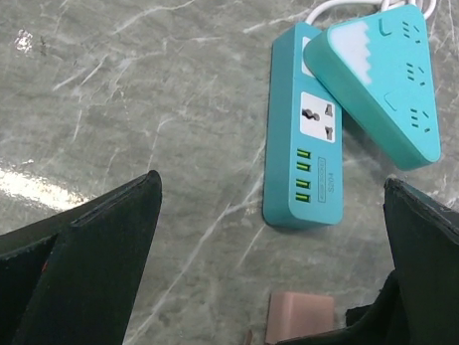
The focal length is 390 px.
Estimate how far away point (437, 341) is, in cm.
9.6
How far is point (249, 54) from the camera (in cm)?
32.0
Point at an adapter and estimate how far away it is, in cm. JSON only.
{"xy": [304, 160], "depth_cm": 27.4}
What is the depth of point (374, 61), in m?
0.30
